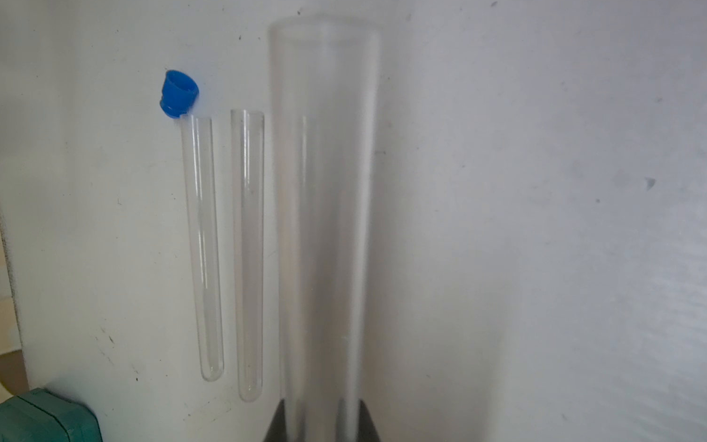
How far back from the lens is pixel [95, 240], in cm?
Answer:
24.7 cm.
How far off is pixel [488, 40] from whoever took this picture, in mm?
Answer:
107 mm.
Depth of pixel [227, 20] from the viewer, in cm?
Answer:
15.3 cm.
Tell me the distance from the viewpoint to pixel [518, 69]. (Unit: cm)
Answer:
10.5 cm.
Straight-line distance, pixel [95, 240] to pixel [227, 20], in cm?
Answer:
21.2 cm.
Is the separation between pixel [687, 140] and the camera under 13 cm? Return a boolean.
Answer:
True
